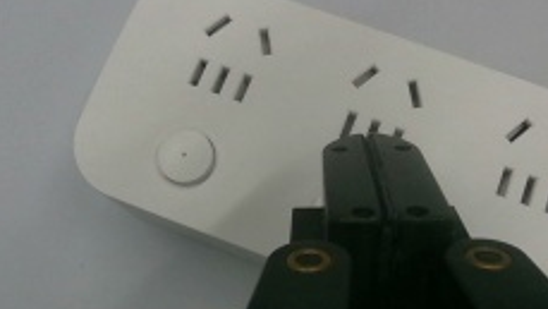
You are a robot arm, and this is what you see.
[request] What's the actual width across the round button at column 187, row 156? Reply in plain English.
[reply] The round button at column 187, row 156 has a width of 1.4 cm.
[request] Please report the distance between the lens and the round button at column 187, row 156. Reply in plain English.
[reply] The camera sees the round button at column 187, row 156 at a depth of 13.2 cm.
